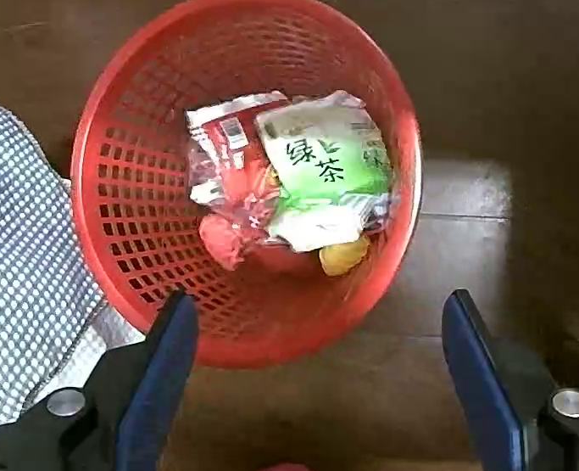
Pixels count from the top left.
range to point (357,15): 43 centimeters
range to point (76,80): 51 centimeters
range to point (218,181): 37 centimeters
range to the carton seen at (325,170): 34 centimeters
